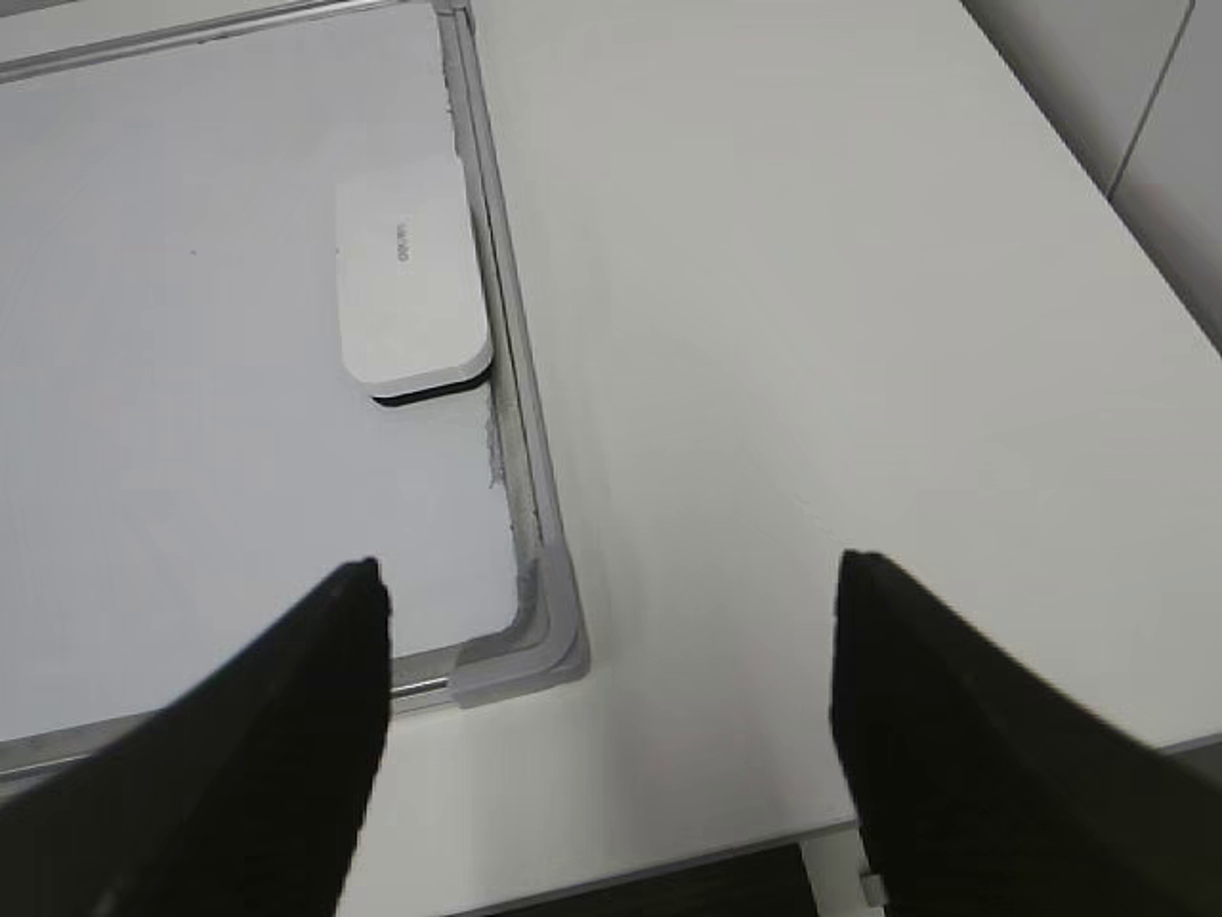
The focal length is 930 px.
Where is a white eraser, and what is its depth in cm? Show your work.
Position in the image: (413, 319)
Edge pixels: (339, 290), (476, 267)
Apparent size = sqrt((476 - 339)**2 + (290 - 267)**2) = 139 px
Physical size ~ 5.9 cm
Depth = focal length * physical size / apparent size = 930 * 5.9 / 139 = 39.5 cm
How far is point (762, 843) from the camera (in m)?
0.287
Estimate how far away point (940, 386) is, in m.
0.374
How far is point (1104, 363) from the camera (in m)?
0.372
